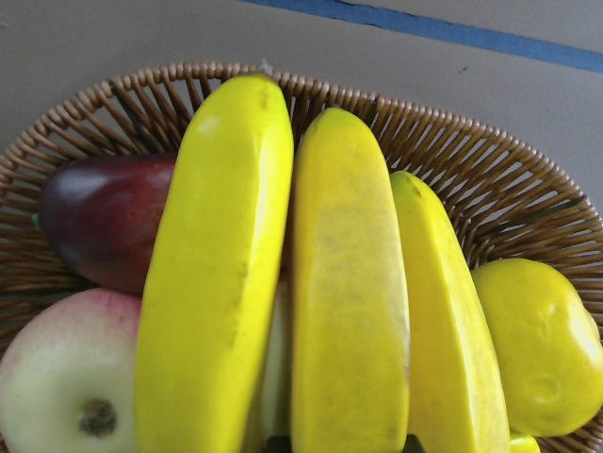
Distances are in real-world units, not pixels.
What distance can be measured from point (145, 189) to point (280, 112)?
6.3 centimetres

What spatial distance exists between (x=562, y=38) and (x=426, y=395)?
21.4cm

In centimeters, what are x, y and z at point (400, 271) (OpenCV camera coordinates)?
(2.5, 1.2, 11.1)

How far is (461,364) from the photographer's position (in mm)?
116

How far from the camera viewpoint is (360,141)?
130 millimetres

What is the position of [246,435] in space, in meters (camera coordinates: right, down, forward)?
(-0.014, 0.054, 0.112)

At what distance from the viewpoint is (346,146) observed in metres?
0.128

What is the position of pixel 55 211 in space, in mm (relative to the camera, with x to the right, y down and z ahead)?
(-98, -5, 171)

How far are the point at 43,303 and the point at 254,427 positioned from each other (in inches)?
5.70

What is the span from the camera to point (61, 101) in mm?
214

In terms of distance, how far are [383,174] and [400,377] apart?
0.055 meters

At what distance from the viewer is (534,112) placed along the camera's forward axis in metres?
0.236

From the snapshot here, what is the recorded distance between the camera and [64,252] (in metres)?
0.174

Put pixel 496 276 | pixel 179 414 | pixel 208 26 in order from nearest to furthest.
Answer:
pixel 179 414, pixel 496 276, pixel 208 26

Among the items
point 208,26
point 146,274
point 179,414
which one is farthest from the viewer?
point 208,26

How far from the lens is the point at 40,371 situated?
155 millimetres

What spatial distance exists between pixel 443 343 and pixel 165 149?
5.95 inches

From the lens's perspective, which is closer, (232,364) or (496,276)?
(232,364)

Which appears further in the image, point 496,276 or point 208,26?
point 208,26

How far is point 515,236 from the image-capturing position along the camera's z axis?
227 mm

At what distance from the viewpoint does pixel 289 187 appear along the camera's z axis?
131 millimetres

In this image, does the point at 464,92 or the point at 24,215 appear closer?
the point at 24,215

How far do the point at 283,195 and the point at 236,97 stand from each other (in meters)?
0.035
